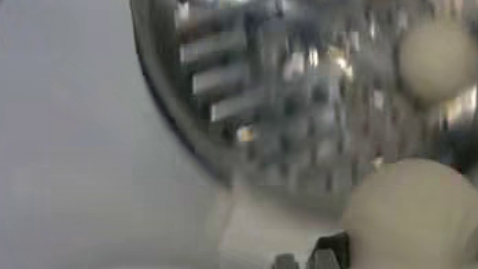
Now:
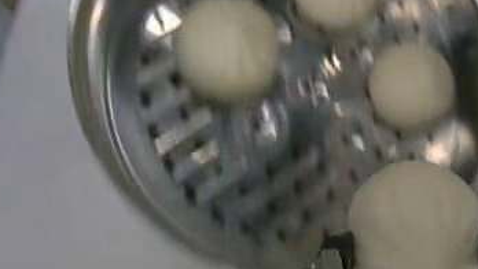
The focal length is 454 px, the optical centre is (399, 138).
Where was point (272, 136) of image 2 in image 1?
[298, 73]
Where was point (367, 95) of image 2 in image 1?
[395, 59]
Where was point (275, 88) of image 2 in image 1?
[310, 29]
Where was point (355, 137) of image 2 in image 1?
[376, 96]
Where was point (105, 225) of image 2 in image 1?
[103, 134]
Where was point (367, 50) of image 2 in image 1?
[404, 14]
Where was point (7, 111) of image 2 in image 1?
out of view
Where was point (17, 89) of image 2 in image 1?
out of view
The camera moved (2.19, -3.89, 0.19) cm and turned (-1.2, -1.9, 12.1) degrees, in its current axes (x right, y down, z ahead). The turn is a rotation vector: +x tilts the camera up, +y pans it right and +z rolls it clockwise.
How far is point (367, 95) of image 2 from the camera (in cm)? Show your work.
Same point in image 1: (395, 59)
Lens distortion: small
Without the rotation = (395, 59) rotated by (1.2, 1.9, -12.1) degrees = (392, 50)
Shift in y = 50 - 95 = -45 px
Pixels from centre = 50 - 138 = -88 px
Depth = (focal length × move down - pixels from centre × move ahead) / shift = (454 × (-3.89) - (-88) × 0.19) / (-45) = (-1766.06 - (-16.72)) / (-45) = -1749.34 / (-45) = 38.9 cm
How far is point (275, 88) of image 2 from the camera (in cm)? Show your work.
Same point in image 1: (310, 29)
Lens distortion: small
Without the rotation = (310, 29) rotated by (1.2, 1.9, -12.1) degrees = (303, 39)
Shift in y = 39 - 88 = -49 px
Pixels from centre = 39 - 138 = -99 px
Depth = (focal length × move down - pixels from centre × move ahead) / shift = (454 × (-3.89) - (-99) × 0.19) / (-49) = (-1766.06 - (-18.81)) / (-49) = -1747.25 / (-49) = 35.7 cm
